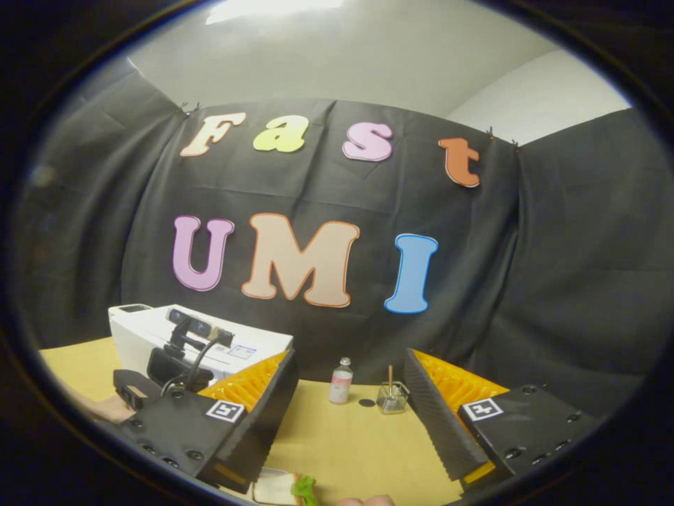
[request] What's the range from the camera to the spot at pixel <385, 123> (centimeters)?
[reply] Around 87.2cm.
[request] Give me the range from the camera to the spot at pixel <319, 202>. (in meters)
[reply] I'd estimate 0.770m.
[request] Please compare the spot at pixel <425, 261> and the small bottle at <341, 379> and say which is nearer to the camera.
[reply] The small bottle at <341, 379> sits closer.
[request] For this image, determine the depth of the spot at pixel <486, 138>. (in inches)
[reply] Depth: 32.9in.
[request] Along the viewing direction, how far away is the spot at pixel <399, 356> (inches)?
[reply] Roughly 28.2in.
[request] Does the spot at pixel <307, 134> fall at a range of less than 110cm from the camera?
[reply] yes
